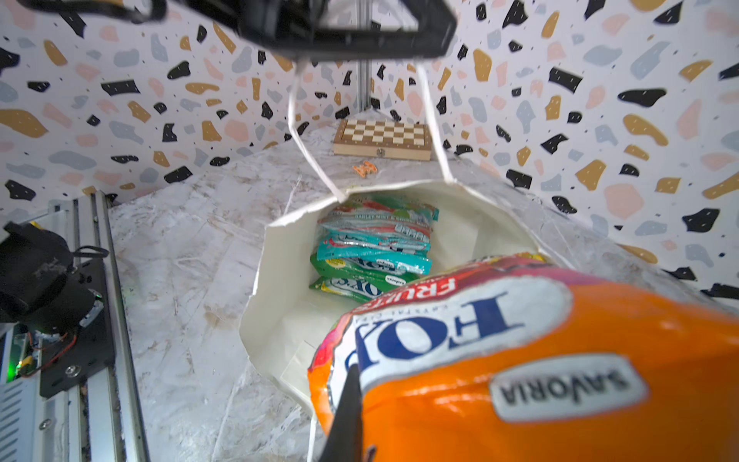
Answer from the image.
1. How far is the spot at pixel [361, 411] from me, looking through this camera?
2.8 in
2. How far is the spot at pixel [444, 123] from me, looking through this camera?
26.5 in
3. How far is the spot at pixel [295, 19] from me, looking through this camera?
4.1 in
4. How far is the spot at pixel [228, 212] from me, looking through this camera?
20.5 in
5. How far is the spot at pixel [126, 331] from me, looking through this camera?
14.4 in
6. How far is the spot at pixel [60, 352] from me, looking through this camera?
13.0 in
